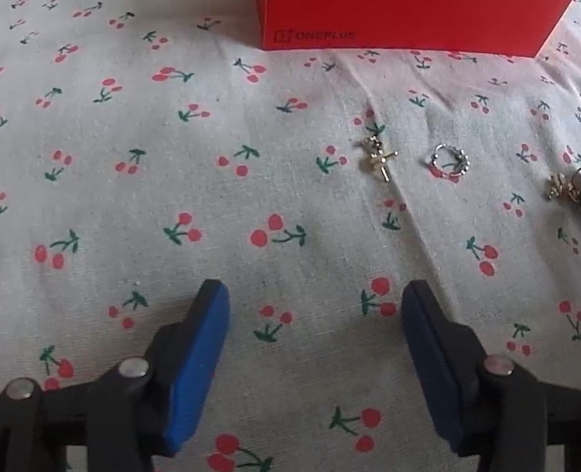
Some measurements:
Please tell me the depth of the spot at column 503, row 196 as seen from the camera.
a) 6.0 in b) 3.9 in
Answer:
a
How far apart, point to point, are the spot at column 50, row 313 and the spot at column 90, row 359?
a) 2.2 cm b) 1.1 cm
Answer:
a
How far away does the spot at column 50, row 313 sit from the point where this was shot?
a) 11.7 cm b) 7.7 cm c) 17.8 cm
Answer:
a
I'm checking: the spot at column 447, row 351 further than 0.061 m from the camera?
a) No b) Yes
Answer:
b
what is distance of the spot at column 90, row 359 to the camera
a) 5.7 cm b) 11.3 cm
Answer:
b
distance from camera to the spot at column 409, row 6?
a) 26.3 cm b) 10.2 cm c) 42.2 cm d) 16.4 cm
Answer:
d
